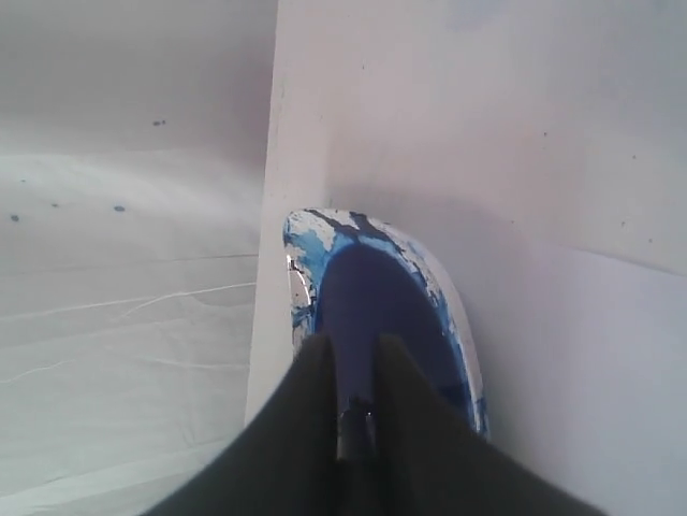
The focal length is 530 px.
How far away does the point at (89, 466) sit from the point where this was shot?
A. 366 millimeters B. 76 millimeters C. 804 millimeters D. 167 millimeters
C. 804 millimeters
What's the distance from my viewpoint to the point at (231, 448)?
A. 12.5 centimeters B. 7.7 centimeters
B. 7.7 centimeters
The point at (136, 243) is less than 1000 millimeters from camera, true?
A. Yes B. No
A. Yes
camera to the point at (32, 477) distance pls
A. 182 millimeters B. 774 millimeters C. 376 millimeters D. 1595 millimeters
B. 774 millimeters
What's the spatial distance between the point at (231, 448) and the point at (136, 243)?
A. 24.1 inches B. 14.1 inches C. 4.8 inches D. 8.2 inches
A. 24.1 inches
